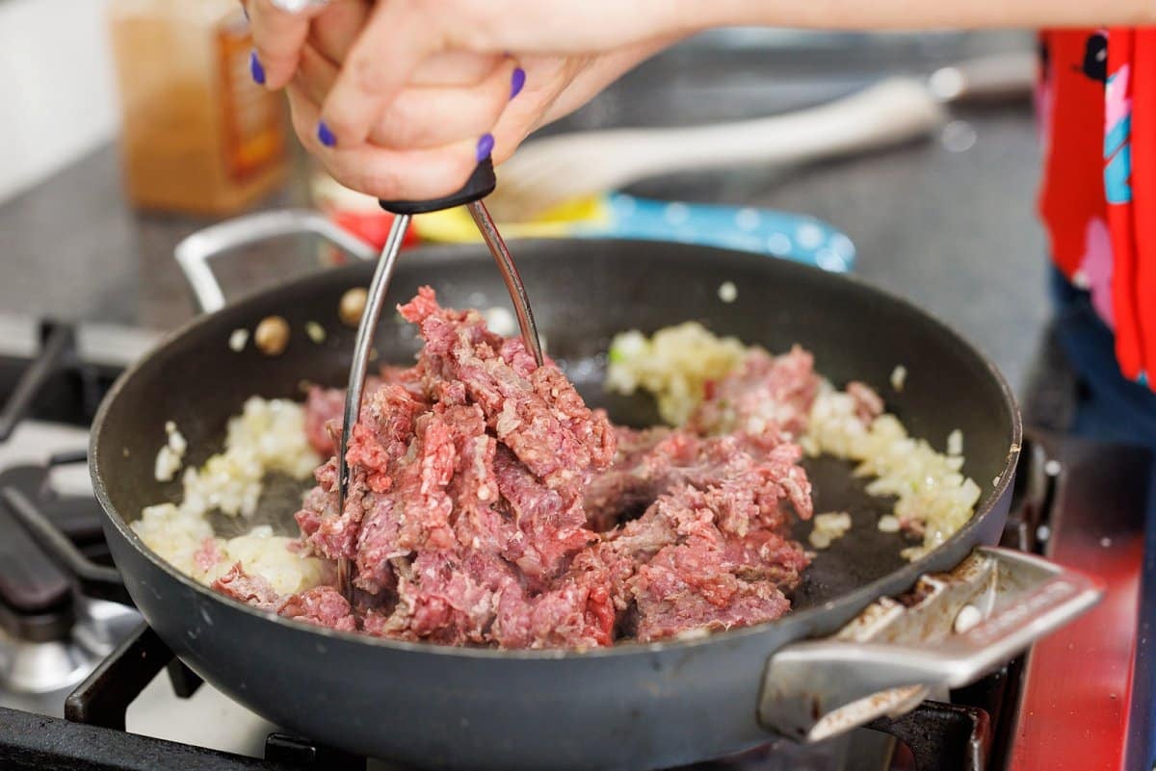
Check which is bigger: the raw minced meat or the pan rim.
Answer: That would be the pan rim.
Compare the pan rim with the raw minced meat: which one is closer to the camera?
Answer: The nearer one is the pan rim.
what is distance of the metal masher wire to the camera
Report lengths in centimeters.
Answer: Looks like 58.8 cm.
